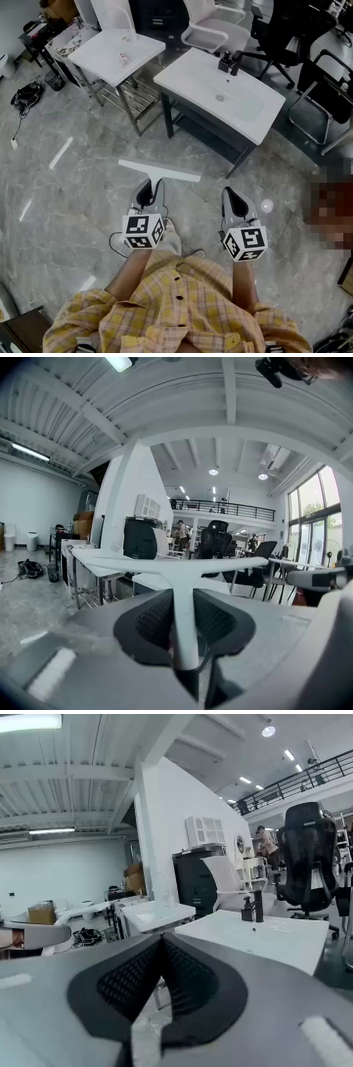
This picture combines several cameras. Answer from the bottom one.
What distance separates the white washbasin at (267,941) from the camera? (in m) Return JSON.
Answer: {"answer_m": 0.59}
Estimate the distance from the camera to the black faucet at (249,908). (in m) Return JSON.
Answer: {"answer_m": 0.80}
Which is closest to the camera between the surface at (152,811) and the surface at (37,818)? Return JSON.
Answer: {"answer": "surface at (152,811)"}
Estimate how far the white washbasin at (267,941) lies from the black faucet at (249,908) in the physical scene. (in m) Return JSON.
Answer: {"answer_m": 0.25}
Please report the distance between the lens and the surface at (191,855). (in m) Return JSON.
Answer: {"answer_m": 1.64}
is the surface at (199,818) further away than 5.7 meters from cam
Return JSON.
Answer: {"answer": false}
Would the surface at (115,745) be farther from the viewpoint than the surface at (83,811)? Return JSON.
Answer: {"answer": false}
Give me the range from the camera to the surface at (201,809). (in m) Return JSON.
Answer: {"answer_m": 3.22}
